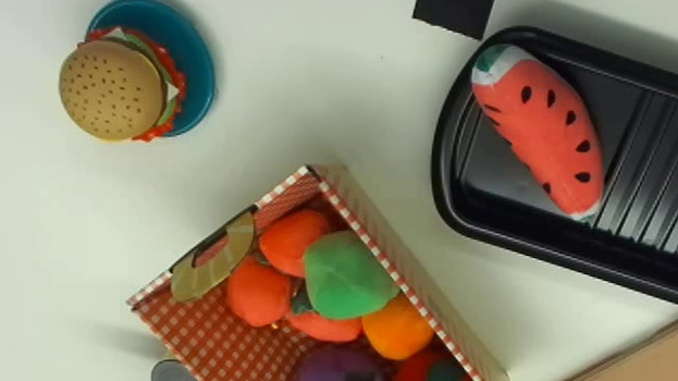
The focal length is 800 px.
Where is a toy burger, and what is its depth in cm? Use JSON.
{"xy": [135, 72], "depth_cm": 52.7}
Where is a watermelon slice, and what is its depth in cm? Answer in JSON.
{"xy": [527, 99], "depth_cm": 49.3}
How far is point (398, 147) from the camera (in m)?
0.58
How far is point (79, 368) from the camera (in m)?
0.72
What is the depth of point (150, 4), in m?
0.55
